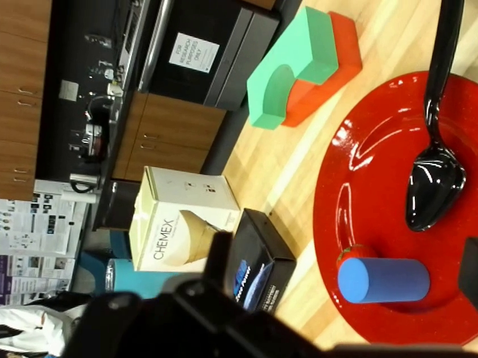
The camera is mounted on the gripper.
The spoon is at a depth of 0.352 meters.
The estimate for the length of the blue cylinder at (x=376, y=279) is 0.084 meters.
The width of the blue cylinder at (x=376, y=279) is 0.038 meters.
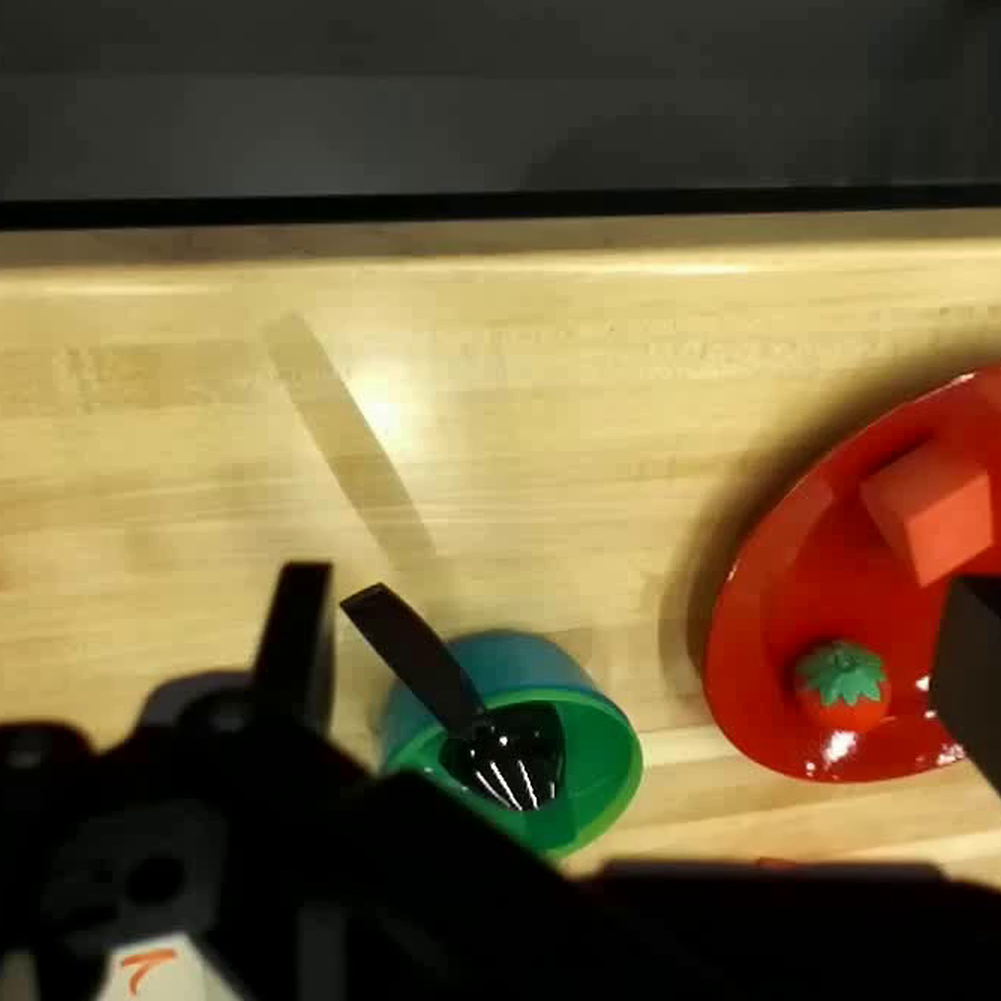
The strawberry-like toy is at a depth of 0.534 meters.
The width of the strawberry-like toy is 0.042 meters.
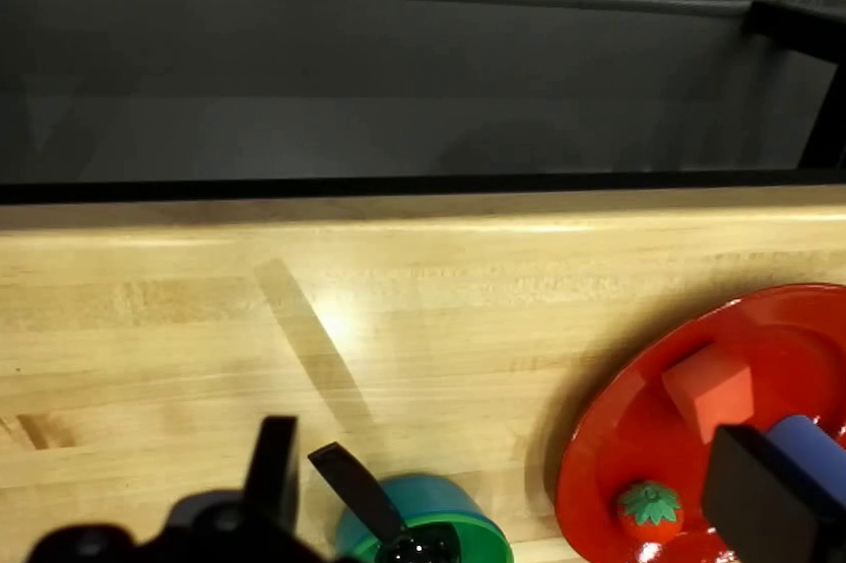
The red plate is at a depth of 0.486 meters.
